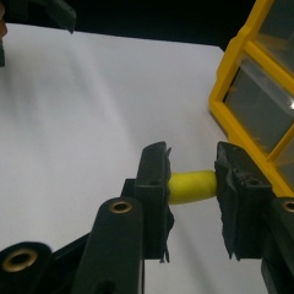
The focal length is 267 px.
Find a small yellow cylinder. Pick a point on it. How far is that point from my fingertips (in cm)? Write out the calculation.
Where the fingertips would meet: pixel (190, 162), depth ≈ 11.2 cm
Small yellow cylinder: pixel (191, 186), depth ≈ 9.2 cm
Forward = object depth − fingertip depth = 9.2 − 11.2 = -2.0 cm
Right of the fingertips ≈ -0.1 cm
Down from the fingertips ≈ 0.7 cm
Distance = √(forward² + right² + down²) = √((-2.0)² + (-0.1)² + 0.7²) = 2.1 cm
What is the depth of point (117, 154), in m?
0.300
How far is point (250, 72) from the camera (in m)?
0.328
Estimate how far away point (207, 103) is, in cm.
43.1
